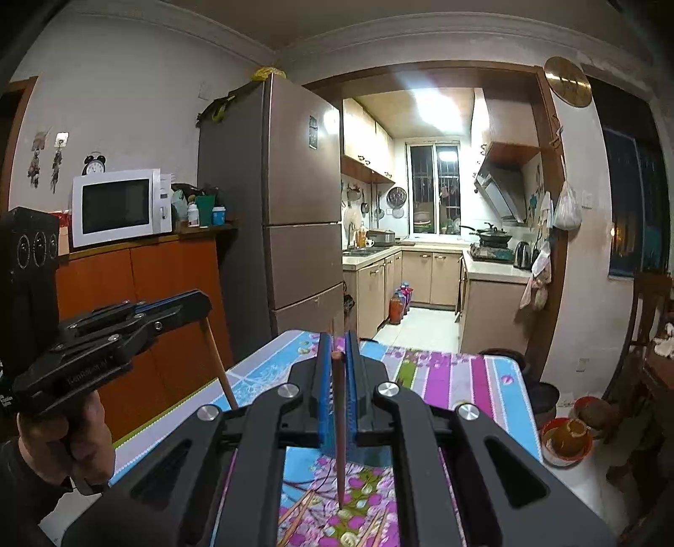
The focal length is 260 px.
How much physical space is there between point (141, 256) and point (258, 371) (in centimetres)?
58.8

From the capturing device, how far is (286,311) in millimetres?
1101

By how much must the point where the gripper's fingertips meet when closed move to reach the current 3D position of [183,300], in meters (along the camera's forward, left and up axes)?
(0.011, 0.097, 0.023)

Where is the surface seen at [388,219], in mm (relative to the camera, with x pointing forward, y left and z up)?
(3564, -716, 846)

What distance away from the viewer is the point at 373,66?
122.4cm

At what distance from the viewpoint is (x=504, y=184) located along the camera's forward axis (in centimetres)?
177.4

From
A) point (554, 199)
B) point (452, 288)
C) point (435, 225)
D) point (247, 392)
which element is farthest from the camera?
point (435, 225)

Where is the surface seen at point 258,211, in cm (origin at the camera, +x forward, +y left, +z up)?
(100.1, 32.8, 27.7)

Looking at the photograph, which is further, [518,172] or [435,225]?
[435,225]

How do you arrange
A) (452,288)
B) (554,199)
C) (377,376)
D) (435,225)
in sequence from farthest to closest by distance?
(435,225)
(452,288)
(554,199)
(377,376)

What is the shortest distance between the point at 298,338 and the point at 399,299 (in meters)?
2.129

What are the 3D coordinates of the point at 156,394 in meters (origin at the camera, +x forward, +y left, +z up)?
(0.764, 0.724, -0.460)

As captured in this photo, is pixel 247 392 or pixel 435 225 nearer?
pixel 247 392

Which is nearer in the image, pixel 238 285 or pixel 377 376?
pixel 377 376

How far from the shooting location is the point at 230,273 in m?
1.171

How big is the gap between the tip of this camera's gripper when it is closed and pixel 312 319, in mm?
1156

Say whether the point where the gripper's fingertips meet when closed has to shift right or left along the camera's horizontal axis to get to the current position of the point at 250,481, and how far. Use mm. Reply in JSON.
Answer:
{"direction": "left", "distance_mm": 21}

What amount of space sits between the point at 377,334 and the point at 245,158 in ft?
6.694

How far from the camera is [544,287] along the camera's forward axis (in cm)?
114.3

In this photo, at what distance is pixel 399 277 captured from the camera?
3112 mm

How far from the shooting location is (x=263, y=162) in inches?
36.91

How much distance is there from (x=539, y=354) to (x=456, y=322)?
1.483 m

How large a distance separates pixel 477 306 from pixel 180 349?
5.621 feet

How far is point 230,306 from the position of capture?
121.4cm

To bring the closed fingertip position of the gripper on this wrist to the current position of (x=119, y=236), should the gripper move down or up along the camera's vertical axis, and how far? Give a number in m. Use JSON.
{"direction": "up", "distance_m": 0.177}

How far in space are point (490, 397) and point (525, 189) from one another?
6.610 feet

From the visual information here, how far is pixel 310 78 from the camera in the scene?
1.423 meters
